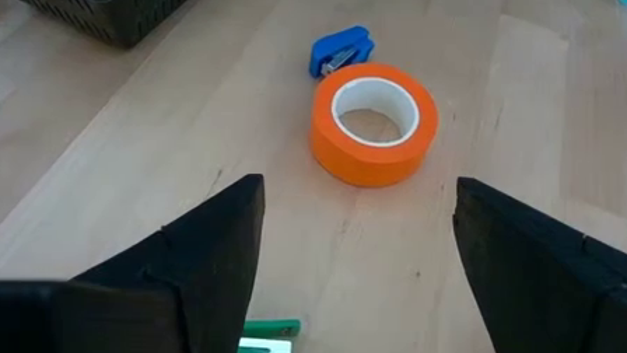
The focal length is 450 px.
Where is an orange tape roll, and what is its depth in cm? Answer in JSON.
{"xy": [371, 86], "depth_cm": 23.8}
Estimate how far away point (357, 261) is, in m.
0.204
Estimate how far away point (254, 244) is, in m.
0.094
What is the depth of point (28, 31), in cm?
26.6
